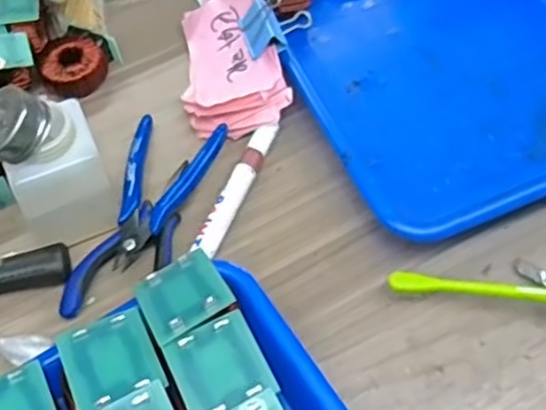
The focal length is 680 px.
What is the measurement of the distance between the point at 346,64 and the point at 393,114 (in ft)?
0.191

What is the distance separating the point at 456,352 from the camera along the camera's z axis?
40.9cm

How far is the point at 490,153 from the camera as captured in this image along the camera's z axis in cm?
47.9

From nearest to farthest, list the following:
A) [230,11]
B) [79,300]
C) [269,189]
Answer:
[79,300], [269,189], [230,11]

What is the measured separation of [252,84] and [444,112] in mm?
143

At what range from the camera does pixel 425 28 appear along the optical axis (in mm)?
542

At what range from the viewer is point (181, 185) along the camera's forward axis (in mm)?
438

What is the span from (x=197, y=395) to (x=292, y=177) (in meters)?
0.173

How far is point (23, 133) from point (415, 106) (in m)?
0.280

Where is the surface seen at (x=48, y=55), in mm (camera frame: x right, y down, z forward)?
(-170, -113, 495)

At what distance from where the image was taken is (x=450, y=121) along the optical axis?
49.6 centimetres

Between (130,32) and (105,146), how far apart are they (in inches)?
4.99

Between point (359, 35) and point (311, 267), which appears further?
point (359, 35)

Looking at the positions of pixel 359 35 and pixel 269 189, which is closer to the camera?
pixel 269 189

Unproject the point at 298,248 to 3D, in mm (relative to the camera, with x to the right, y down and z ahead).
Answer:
(16, 26, 441)

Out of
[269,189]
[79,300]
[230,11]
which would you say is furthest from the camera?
[230,11]

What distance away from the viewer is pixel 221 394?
345 mm

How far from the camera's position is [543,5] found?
1.802 ft

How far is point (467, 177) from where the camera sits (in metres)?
0.464

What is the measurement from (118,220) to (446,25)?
30.7cm

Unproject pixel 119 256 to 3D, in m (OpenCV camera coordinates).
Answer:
(-0.095, 0.030, 0.418)

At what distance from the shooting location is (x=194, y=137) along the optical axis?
0.484m

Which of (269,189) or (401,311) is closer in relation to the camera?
(401,311)
